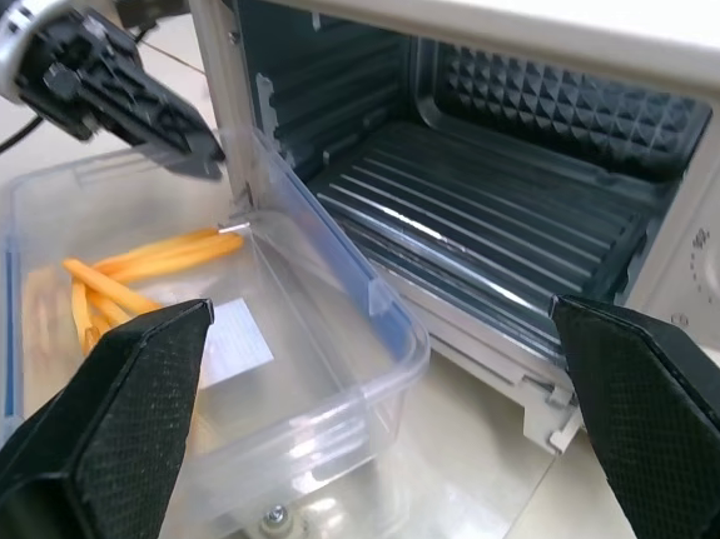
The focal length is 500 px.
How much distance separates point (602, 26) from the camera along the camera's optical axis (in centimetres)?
14.9

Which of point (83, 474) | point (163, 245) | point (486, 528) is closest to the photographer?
point (83, 474)

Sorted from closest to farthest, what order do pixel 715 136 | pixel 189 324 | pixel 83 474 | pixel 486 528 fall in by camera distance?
1. pixel 83 474
2. pixel 189 324
3. pixel 715 136
4. pixel 486 528

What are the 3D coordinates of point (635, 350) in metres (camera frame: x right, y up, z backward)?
(0.041, -0.012, -0.073)

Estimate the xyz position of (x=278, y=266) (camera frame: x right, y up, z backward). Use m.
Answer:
(-0.054, 0.002, -0.328)

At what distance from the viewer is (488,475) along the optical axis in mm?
218

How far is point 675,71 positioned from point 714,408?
0.387 feet

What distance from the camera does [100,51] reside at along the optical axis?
0.25 m

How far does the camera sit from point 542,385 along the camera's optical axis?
222mm

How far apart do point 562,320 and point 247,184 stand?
261mm

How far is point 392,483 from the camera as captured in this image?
0.717 ft

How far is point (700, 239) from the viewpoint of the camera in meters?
0.15

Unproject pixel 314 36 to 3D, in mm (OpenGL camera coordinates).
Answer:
(-28, 146, -308)

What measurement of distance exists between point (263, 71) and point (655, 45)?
0.697 ft

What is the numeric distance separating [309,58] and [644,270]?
0.24 metres

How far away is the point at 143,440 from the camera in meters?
0.07

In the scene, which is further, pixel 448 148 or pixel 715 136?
pixel 448 148

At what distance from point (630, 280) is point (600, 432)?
125mm

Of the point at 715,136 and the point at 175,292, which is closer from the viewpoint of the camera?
the point at 715,136

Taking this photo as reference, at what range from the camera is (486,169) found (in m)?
0.35

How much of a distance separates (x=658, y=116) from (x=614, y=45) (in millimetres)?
192

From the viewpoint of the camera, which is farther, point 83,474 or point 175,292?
point 175,292

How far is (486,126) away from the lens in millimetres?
389
